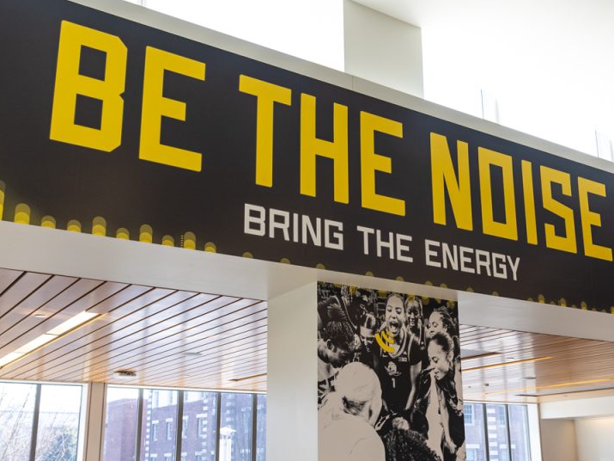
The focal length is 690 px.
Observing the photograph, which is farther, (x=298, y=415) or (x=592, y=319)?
(x=592, y=319)

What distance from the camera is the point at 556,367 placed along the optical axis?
8544 millimetres

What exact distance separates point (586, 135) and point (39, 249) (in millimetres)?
5086

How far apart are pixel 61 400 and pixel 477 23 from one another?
7.96 meters

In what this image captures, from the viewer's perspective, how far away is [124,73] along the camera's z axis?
3186 mm

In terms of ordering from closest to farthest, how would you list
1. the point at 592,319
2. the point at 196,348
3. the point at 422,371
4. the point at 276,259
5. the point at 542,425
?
the point at 276,259 < the point at 422,371 < the point at 592,319 < the point at 196,348 < the point at 542,425

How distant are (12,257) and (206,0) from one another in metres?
2.20

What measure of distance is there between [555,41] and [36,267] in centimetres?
381

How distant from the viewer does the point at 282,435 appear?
3912 mm

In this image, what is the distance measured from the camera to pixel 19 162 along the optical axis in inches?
111

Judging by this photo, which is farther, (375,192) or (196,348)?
(196,348)

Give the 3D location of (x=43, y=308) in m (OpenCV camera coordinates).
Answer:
(-1.87, 0.55, 4.94)

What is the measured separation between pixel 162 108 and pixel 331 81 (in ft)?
3.55

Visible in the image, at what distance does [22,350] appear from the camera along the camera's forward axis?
668 cm

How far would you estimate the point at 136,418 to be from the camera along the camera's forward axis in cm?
1038

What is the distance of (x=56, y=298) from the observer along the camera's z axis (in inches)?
182

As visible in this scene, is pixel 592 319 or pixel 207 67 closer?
pixel 207 67

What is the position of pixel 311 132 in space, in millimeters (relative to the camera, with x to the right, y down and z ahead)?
(25, -524, 3725)

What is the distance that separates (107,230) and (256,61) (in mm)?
1262

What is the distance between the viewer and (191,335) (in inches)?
231

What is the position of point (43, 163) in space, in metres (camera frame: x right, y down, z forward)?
(-1.08, -0.27, 2.88)

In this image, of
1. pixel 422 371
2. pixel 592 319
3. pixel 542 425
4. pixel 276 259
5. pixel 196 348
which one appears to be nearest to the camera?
pixel 276 259

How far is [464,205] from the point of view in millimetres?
4258
